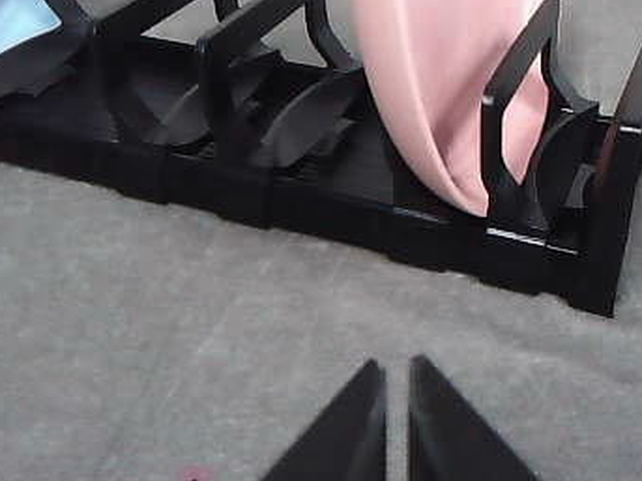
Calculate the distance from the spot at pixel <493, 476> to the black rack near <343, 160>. A straight line from the spot at pixel <493, 476> to the black rack near <343, 160> would be 29.9 cm long.
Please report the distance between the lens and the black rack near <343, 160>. From the viewpoint of this photo, the black rack near <343, 160> is 38.2 cm away.
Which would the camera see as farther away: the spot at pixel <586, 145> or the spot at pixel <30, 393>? When the spot at pixel <586, 145> and the spot at pixel <30, 393> are compared by camera distance, the farther is the spot at pixel <586, 145>.
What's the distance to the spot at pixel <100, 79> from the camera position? The spot at pixel <100, 79> appears at a camera distance of 36.1 cm.
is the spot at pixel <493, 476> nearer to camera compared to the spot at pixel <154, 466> Yep
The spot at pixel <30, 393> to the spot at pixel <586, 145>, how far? The real-world distance between the spot at pixel <30, 393> and the spot at pixel <586, 145> is approximately 24.2 cm.
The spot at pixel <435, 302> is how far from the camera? The spot at pixel <435, 302> has a depth from the camera of 31.6 cm.
